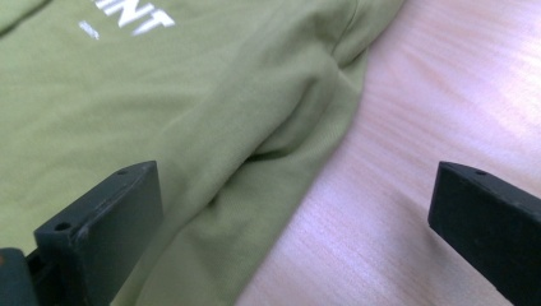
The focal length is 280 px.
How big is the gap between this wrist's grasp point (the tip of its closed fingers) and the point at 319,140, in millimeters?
17

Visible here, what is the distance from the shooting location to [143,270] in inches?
3.22

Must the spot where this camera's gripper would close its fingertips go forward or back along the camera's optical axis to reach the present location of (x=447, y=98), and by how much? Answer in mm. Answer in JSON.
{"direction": "forward", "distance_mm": 19}

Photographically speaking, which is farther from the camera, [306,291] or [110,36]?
[110,36]

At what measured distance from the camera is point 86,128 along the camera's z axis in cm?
12.0

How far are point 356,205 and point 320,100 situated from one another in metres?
0.043

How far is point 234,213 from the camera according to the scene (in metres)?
0.103

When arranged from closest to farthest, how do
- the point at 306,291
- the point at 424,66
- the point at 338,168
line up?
1. the point at 306,291
2. the point at 338,168
3. the point at 424,66

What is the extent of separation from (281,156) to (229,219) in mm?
30

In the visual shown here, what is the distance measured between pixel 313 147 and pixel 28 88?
137 millimetres

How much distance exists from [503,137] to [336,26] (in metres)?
0.090

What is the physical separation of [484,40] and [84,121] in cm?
20.8

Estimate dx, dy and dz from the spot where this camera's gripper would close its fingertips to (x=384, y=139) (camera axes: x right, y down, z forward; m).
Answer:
(0.041, -0.012, 0.008)

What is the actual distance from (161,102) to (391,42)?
0.124 meters

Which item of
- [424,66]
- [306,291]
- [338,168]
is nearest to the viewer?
[306,291]

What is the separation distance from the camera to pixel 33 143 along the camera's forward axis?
11.5 centimetres

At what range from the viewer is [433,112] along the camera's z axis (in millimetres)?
128

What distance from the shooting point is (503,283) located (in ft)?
0.212

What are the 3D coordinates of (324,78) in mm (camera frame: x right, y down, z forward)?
(22, -29, 110)

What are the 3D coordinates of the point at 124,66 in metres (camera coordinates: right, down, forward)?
(-0.073, -0.043, 0.139)

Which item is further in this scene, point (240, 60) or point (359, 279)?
point (240, 60)

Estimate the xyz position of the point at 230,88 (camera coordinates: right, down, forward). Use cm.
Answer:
(-1.5, -2.5, 10.8)

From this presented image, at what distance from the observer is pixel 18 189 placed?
0.107 m

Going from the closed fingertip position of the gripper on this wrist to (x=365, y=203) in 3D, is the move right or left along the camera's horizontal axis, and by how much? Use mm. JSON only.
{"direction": "right", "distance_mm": 28}

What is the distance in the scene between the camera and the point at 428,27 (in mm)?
157

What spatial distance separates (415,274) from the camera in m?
0.094

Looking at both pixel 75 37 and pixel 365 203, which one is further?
pixel 75 37
